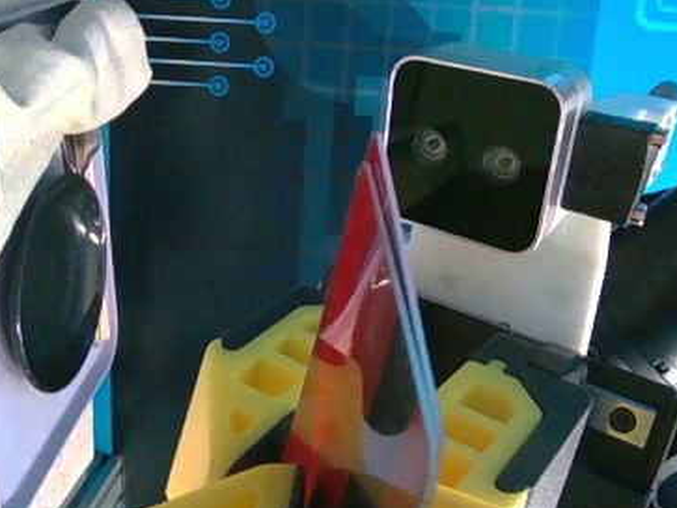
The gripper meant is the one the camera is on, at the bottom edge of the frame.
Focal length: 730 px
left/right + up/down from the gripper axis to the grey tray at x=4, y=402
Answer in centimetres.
Left 20.4 cm, down 22.7 cm
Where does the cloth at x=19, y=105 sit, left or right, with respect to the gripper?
Left
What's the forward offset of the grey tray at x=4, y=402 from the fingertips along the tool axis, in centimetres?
28.5 cm
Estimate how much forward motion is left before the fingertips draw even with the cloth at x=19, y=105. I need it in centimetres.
28.9 cm
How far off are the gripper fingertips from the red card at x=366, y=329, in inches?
1.2 in
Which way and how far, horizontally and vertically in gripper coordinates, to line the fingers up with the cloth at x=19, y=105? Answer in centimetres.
Left 16.0 cm, down 3.7 cm
